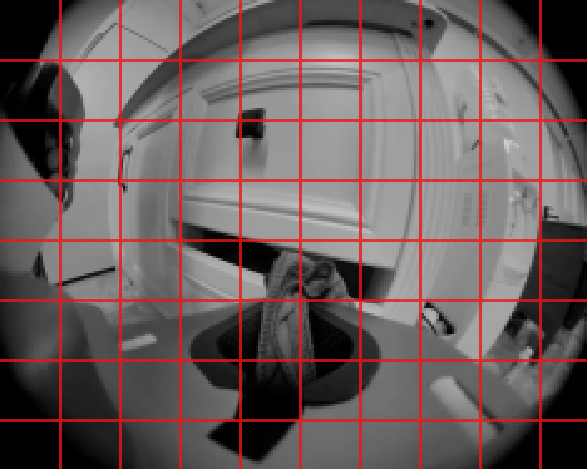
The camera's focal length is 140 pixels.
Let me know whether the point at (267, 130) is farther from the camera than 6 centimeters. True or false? true
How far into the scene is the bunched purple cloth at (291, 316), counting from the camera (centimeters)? around 8.4 centimeters
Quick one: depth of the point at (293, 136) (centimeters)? around 11.8 centimeters
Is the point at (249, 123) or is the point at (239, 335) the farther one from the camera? the point at (249, 123)
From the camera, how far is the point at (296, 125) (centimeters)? around 11.6 centimeters
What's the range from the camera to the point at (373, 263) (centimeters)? around 11.0 centimeters
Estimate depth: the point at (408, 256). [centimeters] around 10.2 centimeters
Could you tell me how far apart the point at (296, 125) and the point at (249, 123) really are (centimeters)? around 4.6 centimeters
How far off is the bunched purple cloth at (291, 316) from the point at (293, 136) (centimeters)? around 15.2 centimeters
